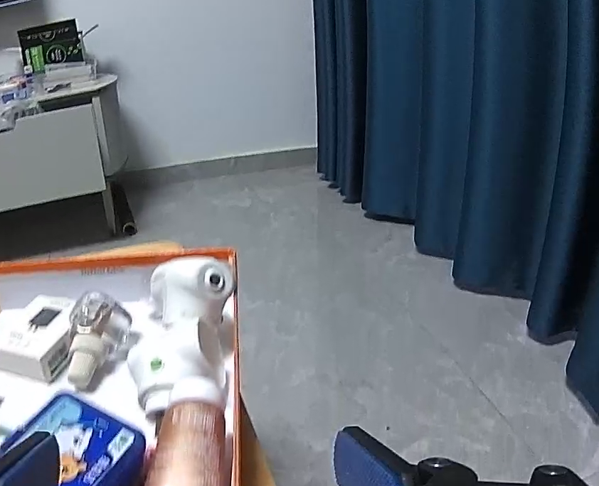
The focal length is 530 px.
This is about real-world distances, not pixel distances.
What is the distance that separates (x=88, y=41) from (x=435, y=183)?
1.148 m

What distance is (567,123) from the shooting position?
889mm

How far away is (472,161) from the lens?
1.125 meters

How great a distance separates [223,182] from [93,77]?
598 millimetres

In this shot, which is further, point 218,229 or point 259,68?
point 259,68

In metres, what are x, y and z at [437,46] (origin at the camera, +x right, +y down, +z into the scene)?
(0.341, -0.467, 1.174)

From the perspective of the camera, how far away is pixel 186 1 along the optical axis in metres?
1.591

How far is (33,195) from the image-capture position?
124.4cm

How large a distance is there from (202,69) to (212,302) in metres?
1.519

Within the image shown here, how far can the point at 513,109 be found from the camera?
101.6cm

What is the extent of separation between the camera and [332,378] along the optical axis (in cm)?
95.1

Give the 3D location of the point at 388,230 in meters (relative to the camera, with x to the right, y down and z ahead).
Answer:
(0.259, -0.039, 1.527)

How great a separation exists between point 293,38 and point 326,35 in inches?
7.31

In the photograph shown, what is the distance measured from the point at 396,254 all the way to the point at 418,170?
0.748 ft

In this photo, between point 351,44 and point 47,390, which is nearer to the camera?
point 47,390

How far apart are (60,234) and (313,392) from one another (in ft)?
3.228

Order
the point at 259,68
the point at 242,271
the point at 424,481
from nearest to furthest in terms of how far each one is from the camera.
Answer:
the point at 424,481 < the point at 242,271 < the point at 259,68

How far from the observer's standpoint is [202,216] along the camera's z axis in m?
1.595

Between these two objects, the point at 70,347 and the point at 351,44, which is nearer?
the point at 70,347

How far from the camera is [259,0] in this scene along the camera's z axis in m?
1.659

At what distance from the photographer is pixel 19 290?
0.429 meters

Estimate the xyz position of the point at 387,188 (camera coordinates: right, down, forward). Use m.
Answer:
(0.257, -0.160, 1.530)

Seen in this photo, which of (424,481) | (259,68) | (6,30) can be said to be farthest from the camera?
(259,68)
